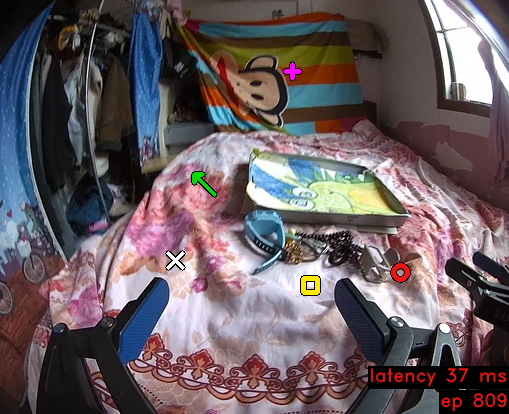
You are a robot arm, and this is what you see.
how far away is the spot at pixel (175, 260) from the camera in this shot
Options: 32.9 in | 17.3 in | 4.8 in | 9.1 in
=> 9.1 in
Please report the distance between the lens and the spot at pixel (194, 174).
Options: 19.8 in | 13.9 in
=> 19.8 in
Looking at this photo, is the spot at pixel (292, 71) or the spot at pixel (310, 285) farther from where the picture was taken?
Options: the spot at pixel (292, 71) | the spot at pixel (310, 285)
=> the spot at pixel (292, 71)
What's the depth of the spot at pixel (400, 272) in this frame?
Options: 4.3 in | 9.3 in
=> 9.3 in
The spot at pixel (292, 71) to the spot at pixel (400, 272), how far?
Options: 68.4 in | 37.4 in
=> 68.4 in
